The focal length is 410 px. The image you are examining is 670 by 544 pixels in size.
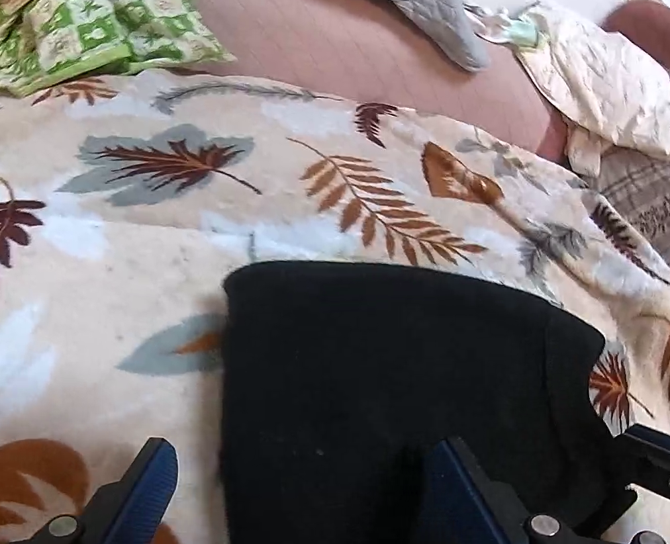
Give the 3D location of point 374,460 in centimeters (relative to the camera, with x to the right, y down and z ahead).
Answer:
(1.5, 6.7, 13.5)

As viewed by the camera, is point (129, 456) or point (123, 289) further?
point (123, 289)

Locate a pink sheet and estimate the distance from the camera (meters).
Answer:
(358, 45), 0.548 meters

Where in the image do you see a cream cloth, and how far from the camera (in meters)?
(609, 78), 0.565 meters

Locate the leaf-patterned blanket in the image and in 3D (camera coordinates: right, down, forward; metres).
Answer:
(26,296), at (-0.160, 0.007, 0.169)

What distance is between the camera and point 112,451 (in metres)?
0.13

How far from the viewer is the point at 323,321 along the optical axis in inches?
6.65

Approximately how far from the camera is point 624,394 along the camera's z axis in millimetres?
278

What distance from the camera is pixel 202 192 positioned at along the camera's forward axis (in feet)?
0.91

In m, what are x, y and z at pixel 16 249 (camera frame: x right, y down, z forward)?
(-0.186, -0.021, 0.187)

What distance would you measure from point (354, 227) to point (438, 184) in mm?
159

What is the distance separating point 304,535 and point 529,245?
37.5 cm

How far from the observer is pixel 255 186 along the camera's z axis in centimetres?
30.5

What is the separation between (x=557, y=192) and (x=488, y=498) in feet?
1.99

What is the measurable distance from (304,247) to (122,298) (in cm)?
12.2

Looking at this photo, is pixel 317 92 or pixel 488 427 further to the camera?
pixel 317 92

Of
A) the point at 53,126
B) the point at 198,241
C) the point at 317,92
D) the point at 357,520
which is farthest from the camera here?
the point at 317,92

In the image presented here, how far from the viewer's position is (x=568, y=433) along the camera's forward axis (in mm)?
159

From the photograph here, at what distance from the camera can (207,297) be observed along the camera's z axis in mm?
211

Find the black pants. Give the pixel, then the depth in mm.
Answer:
[390,402], 151 mm

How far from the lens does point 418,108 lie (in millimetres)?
612
